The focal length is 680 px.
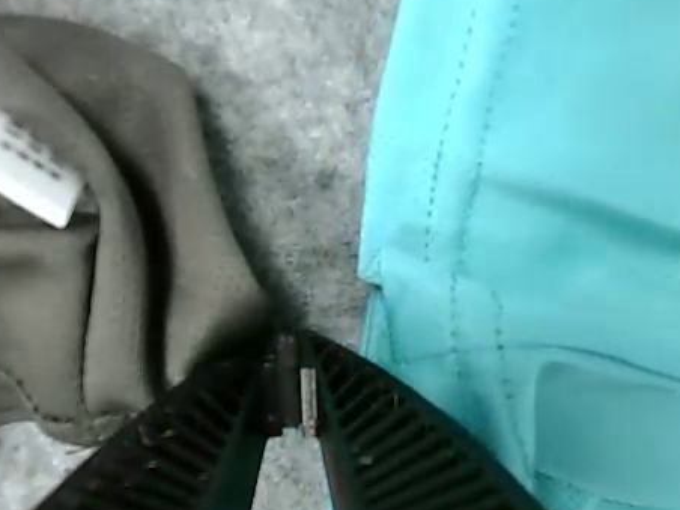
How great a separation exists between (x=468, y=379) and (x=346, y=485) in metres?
0.04

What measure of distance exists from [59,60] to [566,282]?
0.09m

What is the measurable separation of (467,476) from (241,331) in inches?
1.57

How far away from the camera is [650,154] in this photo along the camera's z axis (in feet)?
0.37

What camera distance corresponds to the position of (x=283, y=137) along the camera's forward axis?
11.7cm

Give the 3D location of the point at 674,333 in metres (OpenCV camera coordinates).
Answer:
(0.056, 0.013, 0.117)

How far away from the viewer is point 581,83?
110mm

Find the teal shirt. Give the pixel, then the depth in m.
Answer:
[611,182], 0.112 m

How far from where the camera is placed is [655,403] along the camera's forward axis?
4.76 inches

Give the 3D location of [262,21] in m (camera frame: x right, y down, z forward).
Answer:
(-0.013, -0.039, 0.113)

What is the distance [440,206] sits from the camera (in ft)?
0.37

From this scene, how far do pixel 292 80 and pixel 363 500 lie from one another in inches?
2.66

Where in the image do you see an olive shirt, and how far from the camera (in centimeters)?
(26, 273), 9.4 centimeters

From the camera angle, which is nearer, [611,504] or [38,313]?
[38,313]

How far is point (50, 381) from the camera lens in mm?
104

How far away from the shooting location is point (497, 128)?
0.11 meters

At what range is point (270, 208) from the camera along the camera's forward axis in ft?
0.39

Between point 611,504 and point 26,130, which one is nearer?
point 26,130
